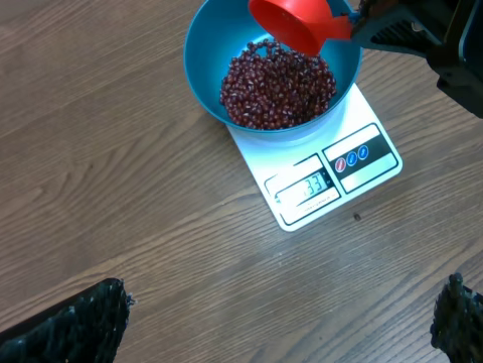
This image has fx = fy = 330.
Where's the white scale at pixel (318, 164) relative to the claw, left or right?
right
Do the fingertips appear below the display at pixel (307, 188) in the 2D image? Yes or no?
yes
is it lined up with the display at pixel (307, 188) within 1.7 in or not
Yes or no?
no
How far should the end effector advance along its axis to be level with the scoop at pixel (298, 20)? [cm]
19.0 cm
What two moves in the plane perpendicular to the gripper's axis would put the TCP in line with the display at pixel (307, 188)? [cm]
2.2 cm right and 9.2 cm down
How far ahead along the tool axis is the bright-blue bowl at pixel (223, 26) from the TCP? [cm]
31.5 cm
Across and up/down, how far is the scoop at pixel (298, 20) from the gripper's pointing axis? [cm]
0.8 cm right and 7.4 cm up
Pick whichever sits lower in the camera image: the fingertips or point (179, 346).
point (179, 346)
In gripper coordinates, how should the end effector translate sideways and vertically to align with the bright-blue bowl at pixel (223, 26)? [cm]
6.8 cm left and 6.8 cm up
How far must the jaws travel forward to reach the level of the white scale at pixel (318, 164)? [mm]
262 mm
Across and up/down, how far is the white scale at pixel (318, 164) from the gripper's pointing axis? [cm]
3.4 cm right and 6.9 cm down
